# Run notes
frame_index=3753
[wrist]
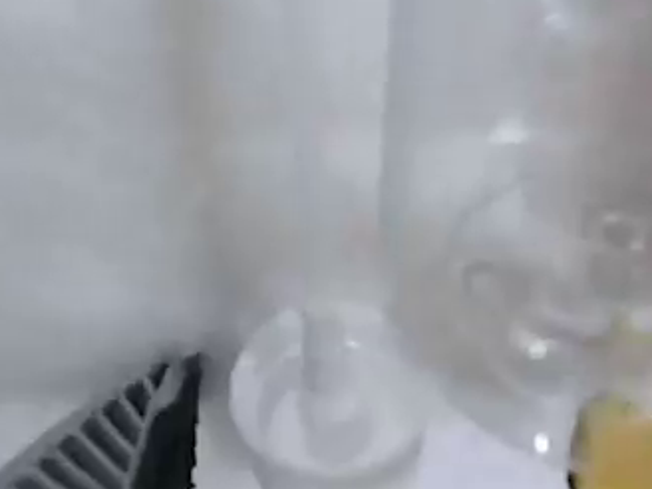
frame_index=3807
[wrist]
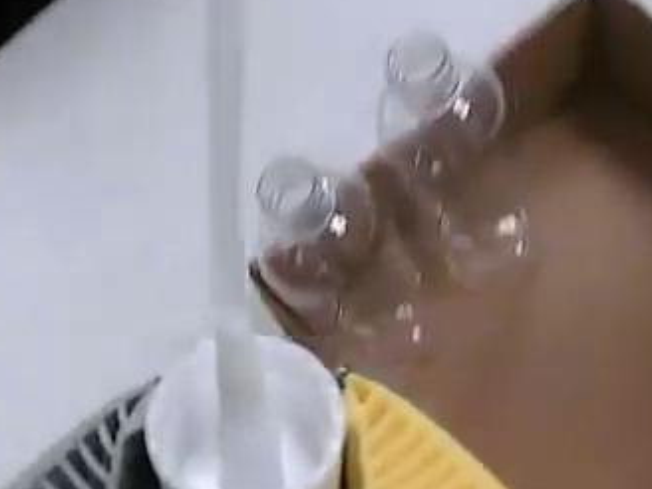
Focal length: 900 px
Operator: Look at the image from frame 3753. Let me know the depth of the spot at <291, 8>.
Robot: approx. 8.6 cm
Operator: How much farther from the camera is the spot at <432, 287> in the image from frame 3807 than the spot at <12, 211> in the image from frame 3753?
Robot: 23.6 cm
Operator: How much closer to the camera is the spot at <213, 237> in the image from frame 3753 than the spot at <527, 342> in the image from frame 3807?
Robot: 20.9 cm
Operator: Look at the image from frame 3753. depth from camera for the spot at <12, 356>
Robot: approx. 11.4 cm
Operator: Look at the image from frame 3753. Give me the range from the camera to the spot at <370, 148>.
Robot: approx. 10.3 cm
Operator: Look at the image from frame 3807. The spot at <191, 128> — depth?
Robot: approx. 40.7 cm
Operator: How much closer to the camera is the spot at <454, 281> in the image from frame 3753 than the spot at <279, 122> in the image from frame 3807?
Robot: 26.4 cm
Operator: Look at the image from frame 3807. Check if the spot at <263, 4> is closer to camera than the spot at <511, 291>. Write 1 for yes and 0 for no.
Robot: 0
